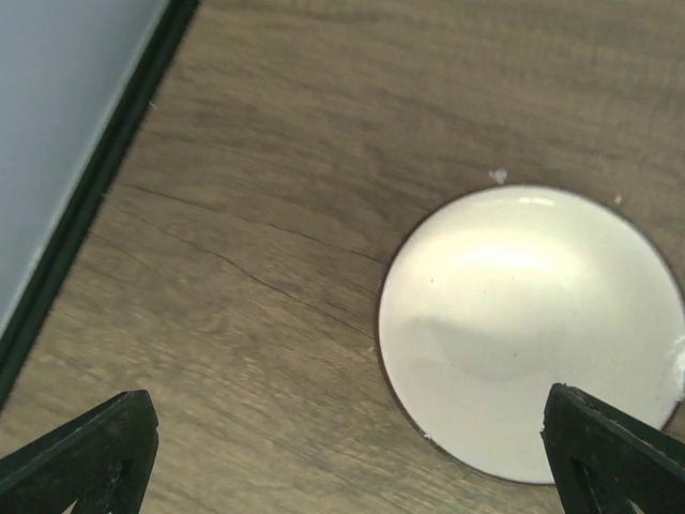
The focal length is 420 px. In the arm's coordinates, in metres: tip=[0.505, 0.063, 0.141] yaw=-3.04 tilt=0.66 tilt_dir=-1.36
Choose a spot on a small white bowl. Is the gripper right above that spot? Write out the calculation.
Small white bowl: pixel (524, 289)
Going straight down, the gripper lands at: (370, 380)
Error right in the picture ≈ 0.075 m
Error up in the picture ≈ 0.043 m
Picture right, in the arm's axes = (cos(yaw), sin(yaw)) = (cos(-3.04), sin(-3.04)) = (-0.995, -0.101)
Picture up, in the arm's axes = (-sin(yaw), cos(yaw)) = (0.101, -0.995)
Move = error right × picture right + error up × picture up = 0.075 × (-0.995, -0.101) + 0.043 × (0.101, -0.995) = (-0.070, -0.050) m
Goal = tip + move = (0.505, 0.063) + (-0.070, -0.050) = (0.435, 0.013) m
Distance to move = √((-0.070)² + (-0.050)²) = 0.086 m
Lined up (within 0.02 m)? 0.086 ≥ 0.02, so no
